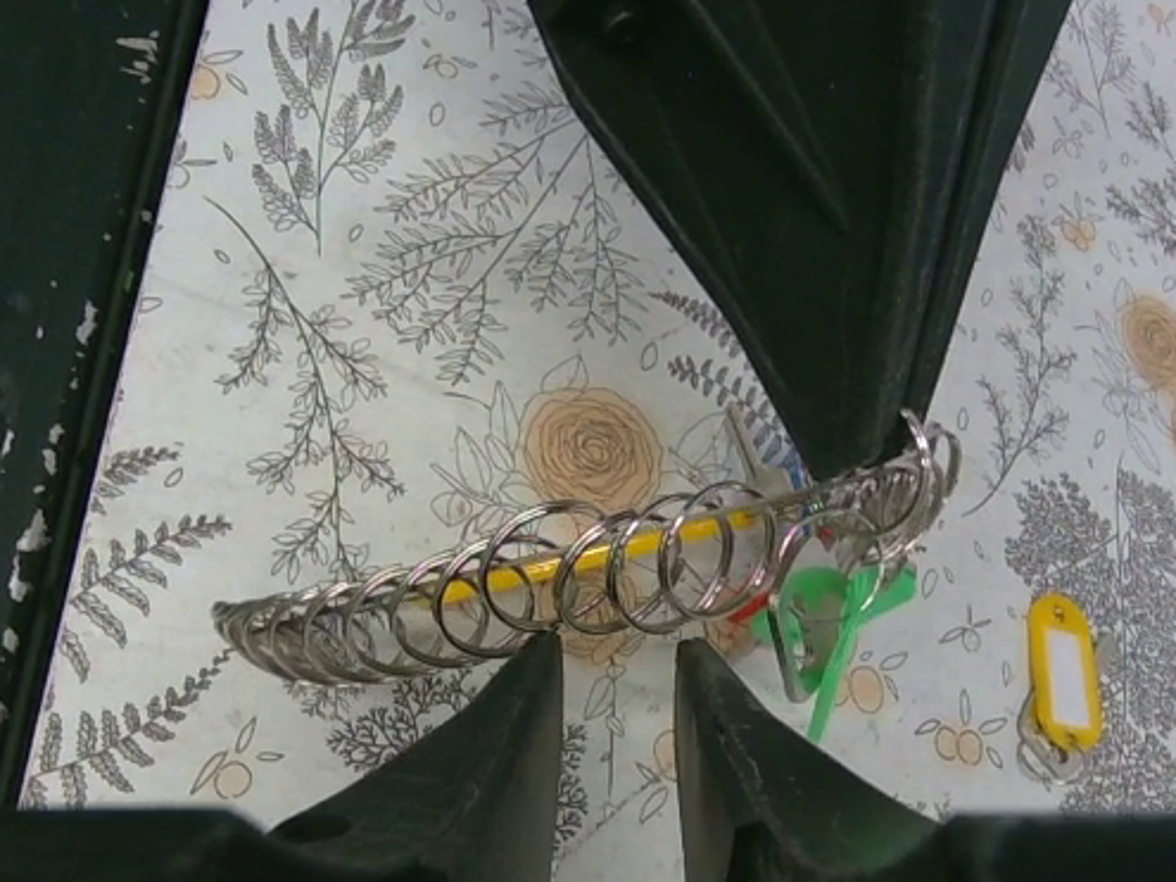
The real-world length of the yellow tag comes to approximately 2 in.
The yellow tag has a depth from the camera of 11 in.
